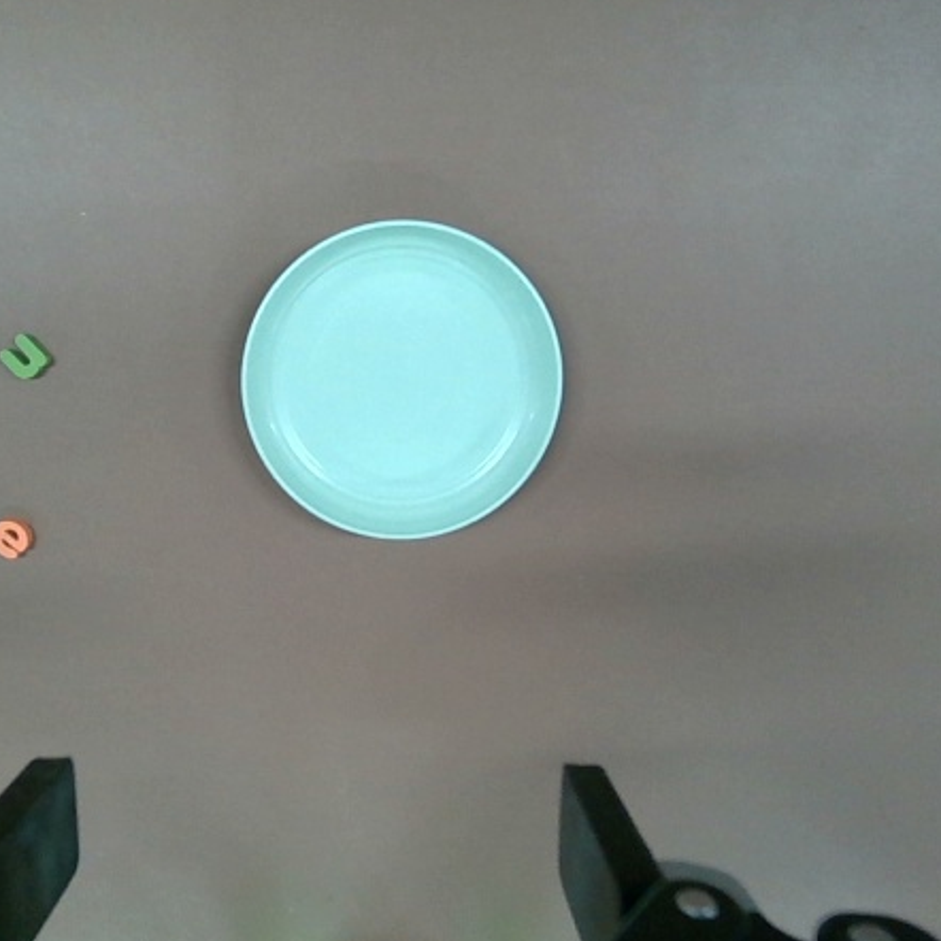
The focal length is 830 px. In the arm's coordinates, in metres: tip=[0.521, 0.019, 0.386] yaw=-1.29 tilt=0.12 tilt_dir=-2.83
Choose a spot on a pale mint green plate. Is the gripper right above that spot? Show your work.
Pale mint green plate: pixel (401, 360)
Where the gripper would land: (354, 438)
Gap right in the image ≈ 0.030 m
Gap up in the image ≈ 0.051 m
Image right, in the arm's axes = (cos(yaw), sin(yaw)) = (cos(-1.29), sin(-1.29)) = (0.277, -0.961)
Image up, in the arm's axes = (-sin(yaw), cos(yaw)) = (0.961, 0.277)
Move = gap right × image right + gap up × image up = 0.030 × (0.277, -0.961) + 0.051 × (0.961, 0.277) = (0.057, -0.015) m
Target = tip + move = (0.521, 0.019) + (0.057, -0.015) = (0.578, 0.004) m
Length of the move = √(0.057² + (-0.015)²) = 0.059 m
Lined up (within 0.02 m)? 0.059 ≥ 0.02, so no
